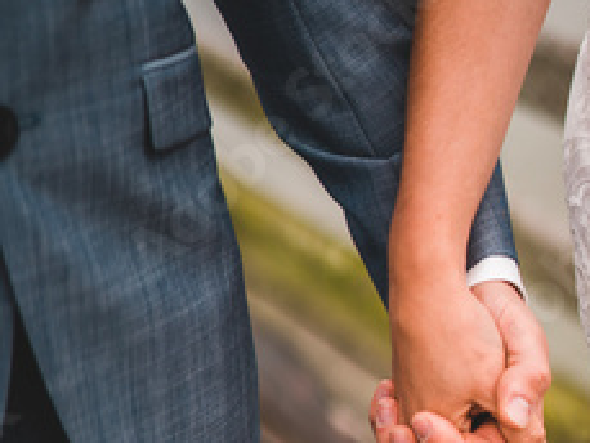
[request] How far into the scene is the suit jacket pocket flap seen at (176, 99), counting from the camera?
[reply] 1.215m
